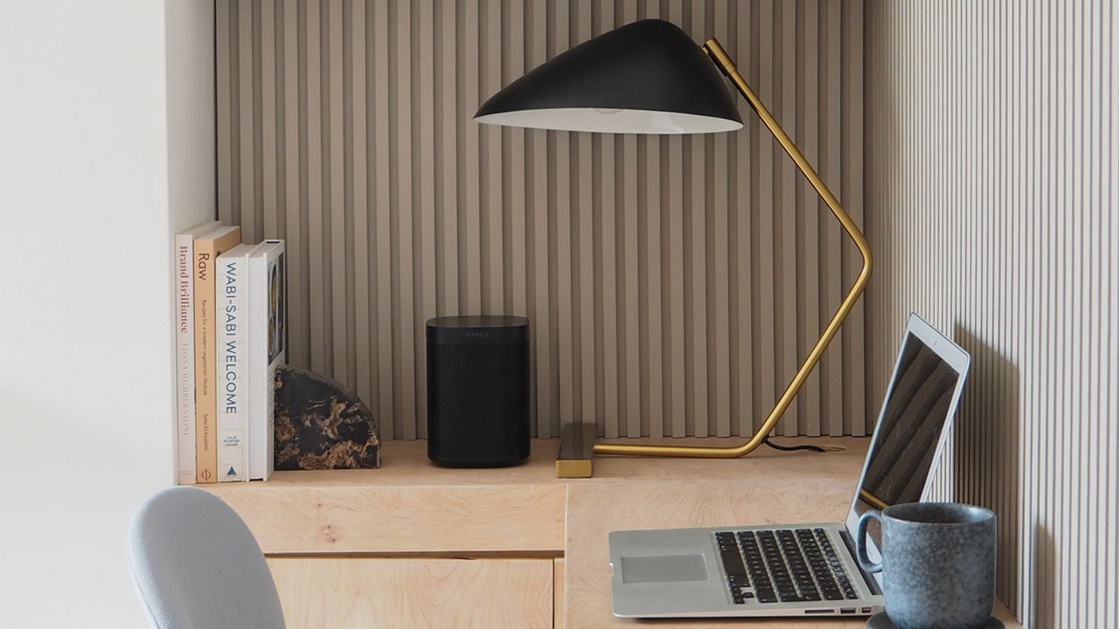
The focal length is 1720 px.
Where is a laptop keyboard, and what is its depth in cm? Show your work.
Position in the image: (782, 566)
Edge pixels: (719, 556), (850, 577)
Size in pixels = sqrt((850 - 719)**2 + (577 - 556)**2) = 133 px
Actual size ~ 11.3 cm
Depth = focal length * actual size / size in pixels = 1720 * 11.3 / 133 = 146.1 cm
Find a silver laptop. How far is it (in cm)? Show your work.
Position in the image: (802, 546)
Edge pixels: (623, 617), (969, 362)
Size in pixels = sqrt((969 - 623)**2 + (617 - 362)**2) = 430 px
Actual size ~ 37.1 cm
Depth = focal length * actual size / size in pixels = 1720 * 37.1 / 430 = 148.4 cm
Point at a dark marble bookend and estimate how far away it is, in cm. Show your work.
Position in the image: (322, 425)
Edge pixels: (275, 386), (378, 466)
Size in pixels = sqrt((378 - 275)**2 + (466 - 386)**2) = 130 px
Actual size ~ 14.5 cm
Depth = focal length * actual size / size in pixels = 1720 * 14.5 / 130 = 191.8 cm
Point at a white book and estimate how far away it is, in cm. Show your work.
Position in the image: (186, 349)
Edge pixels: (184, 482), (188, 230)
Size in pixels = sqrt((188 - 184)**2 + (482 - 230)**2) = 252 px
Actual size ~ 27.4 cm
Depth = focal length * actual size / size in pixels = 1720 * 27.4 / 252 = 187.0 cm
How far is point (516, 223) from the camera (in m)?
2.069
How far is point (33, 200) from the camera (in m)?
1.833
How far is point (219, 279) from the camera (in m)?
1.851
